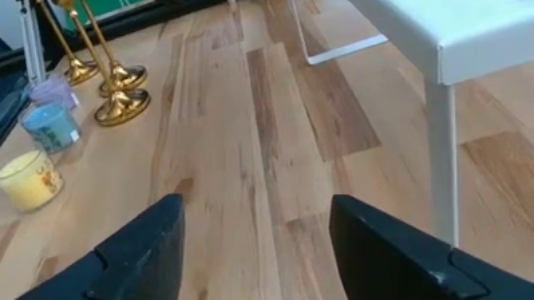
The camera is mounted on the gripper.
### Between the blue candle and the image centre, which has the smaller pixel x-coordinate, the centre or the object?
The object

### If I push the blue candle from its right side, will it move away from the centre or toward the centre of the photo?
Away from the centre

